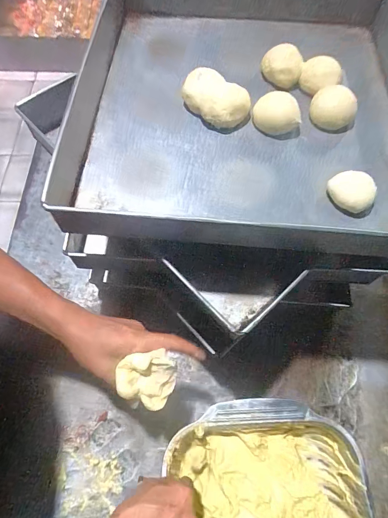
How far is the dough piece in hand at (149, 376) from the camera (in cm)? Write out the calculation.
Edges: (154, 350), (154, 411)
Physical span ≈ 7.3 cm
Apparent span = 411 − 350 = 61 px
Focal length ≈ 310 px
Distance = focal length × physical span ÷ apparent span = 310 × 7.3 ÷ 61 = 37.1 cm
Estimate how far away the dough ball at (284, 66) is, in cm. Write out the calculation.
Edges: (285, 42), (285, 90)
Physical span ≈ 7.1 cm
Apparent span = 90 − 42 = 48 px
Distance = focal length × physical span ÷ apparent span = 310 × 7.1 ÷ 48 = 45.9 cm
